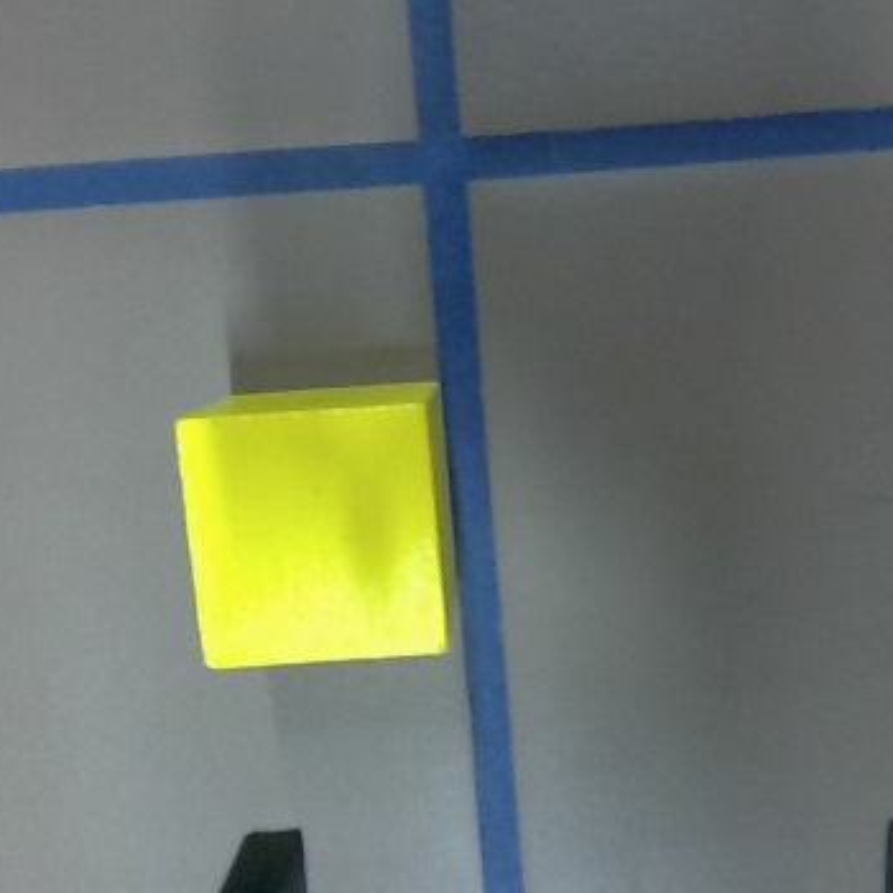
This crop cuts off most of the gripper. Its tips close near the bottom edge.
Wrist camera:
**Question:** What's the depth of the block in this frame, in cm? Reply in plain English.
**Answer:** Estimated at 23 cm.

**Question:** Check: the block lies to the left of the end effector?
**Answer:** Yes.

**Question:** I'm the arm. In my wrist camera, how far is the block above or below where I'm pointing, in cm? Reply in plain English.
**Answer:** Looks like 4 cm up.

